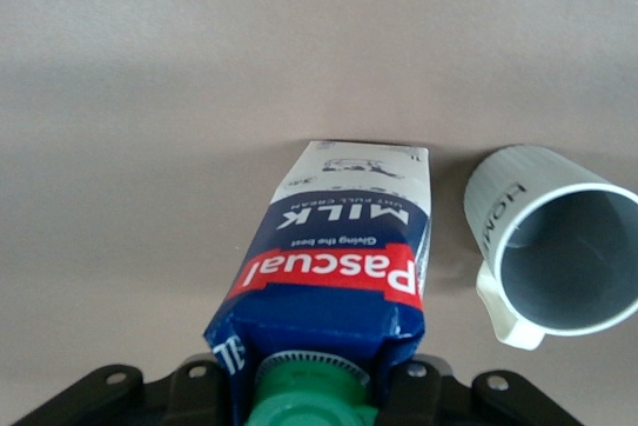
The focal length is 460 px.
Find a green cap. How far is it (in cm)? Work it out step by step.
Pixel: (311, 412)
Edge pixels: (254, 408), (373, 408)
Apparent span = 373 - 254 = 119 px
Physical span: about 2.9 cm
Distance from the camera = focal length * physical span / apparent span = 460 * 2.9 / 119 = 11.2 cm
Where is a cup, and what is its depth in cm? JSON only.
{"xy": [573, 245], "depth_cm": 28.1}
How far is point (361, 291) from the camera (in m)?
0.122
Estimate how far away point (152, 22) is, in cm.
28.5
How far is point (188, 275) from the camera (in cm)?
33.7
